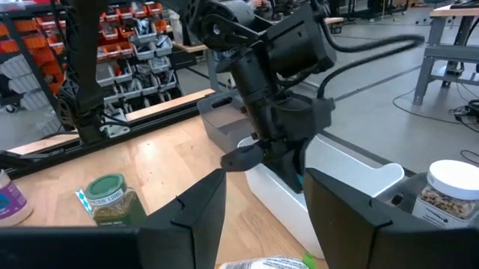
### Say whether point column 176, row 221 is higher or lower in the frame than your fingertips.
lower

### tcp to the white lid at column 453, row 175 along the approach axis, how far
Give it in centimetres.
10.3 centimetres

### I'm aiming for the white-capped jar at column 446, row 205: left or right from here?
right

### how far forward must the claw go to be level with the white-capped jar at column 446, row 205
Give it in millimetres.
93 millimetres

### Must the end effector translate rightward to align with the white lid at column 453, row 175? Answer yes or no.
yes

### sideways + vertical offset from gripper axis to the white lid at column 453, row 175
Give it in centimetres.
right 18.9 centimetres, then down 5.8 centimetres

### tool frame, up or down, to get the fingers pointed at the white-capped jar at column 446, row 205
down

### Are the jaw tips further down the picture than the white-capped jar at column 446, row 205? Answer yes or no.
no

